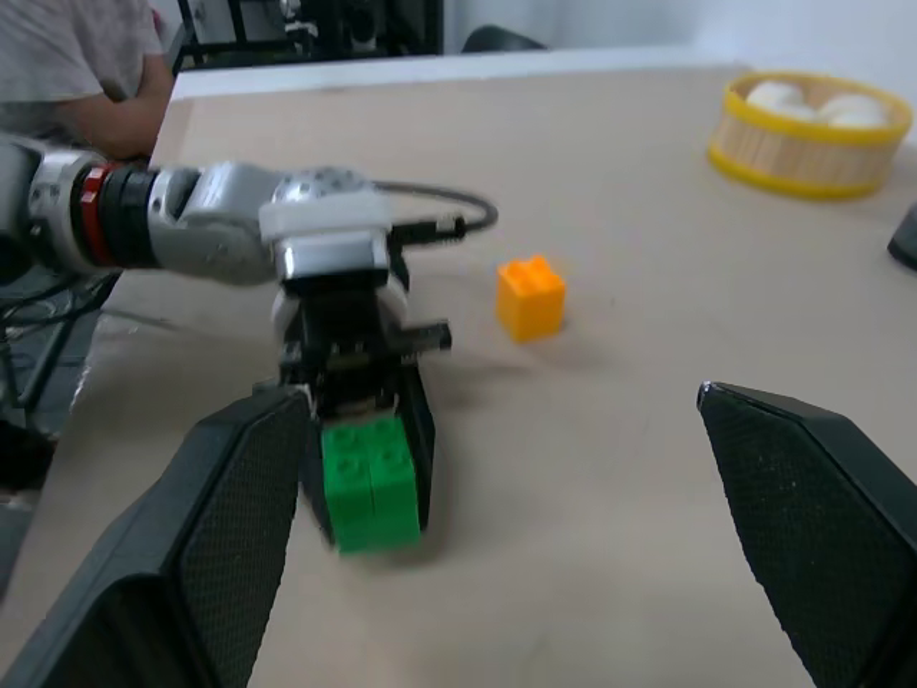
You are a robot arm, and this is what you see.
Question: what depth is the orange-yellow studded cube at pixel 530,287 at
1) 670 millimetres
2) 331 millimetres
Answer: 2) 331 millimetres

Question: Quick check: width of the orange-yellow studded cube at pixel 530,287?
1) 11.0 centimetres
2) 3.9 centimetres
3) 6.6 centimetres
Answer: 2) 3.9 centimetres

